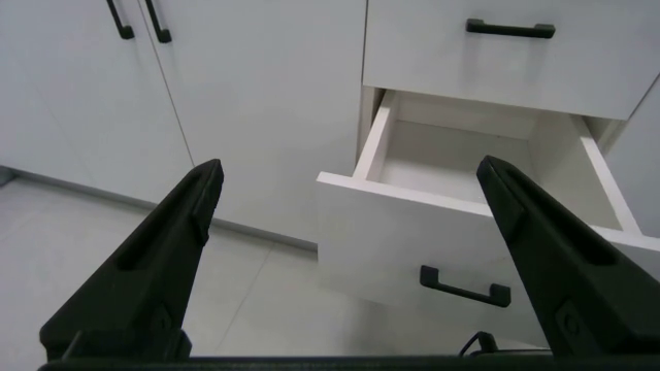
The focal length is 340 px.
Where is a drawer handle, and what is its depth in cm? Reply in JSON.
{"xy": [541, 31], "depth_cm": 40.7}
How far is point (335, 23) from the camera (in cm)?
48.5
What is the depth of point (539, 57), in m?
0.441
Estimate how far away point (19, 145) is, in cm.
93.2
